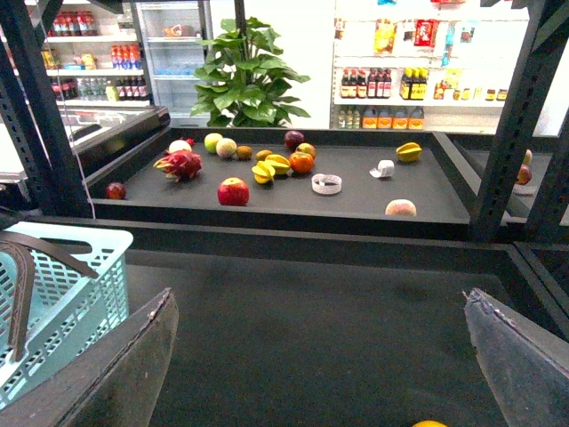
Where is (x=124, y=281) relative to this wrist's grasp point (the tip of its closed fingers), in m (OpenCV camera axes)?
(-0.274, 0.083, 0.481)

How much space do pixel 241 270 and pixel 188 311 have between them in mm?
153

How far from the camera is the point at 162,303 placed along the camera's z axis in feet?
0.29

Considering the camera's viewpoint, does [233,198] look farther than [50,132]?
Yes

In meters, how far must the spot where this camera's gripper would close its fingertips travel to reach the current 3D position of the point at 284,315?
0.61

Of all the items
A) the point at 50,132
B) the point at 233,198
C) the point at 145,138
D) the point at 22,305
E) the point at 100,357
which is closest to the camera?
the point at 100,357

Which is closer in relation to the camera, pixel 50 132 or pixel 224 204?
pixel 50 132

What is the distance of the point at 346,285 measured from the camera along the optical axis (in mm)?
757

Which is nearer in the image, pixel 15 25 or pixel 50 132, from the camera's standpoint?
pixel 15 25

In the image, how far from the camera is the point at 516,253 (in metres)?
0.75

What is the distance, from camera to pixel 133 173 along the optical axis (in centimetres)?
123.8

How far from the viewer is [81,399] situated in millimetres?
61

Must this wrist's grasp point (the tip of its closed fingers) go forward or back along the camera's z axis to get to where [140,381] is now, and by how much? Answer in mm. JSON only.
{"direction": "back", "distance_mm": 22}

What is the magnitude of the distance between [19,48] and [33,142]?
20.7cm

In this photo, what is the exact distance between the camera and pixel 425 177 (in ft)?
3.96

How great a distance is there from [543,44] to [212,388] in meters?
0.77

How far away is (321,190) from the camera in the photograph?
1121 mm

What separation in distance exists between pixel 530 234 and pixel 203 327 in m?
0.75

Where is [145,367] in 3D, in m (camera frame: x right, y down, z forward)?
(-0.032, 0.034, 0.080)

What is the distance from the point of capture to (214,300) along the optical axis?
724mm

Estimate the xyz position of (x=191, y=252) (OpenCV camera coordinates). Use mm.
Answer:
(-227, 83, 861)

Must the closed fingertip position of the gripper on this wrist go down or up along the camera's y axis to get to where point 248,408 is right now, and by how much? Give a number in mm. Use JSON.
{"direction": "down", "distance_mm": 267}

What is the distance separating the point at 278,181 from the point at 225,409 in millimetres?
788

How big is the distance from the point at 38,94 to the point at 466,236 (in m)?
1.03

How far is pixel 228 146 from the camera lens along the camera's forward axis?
4.453 feet

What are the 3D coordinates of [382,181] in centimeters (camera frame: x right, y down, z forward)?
(32.7, -12.0, 118.6)

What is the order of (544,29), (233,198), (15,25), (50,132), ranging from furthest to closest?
(233,198), (50,132), (15,25), (544,29)
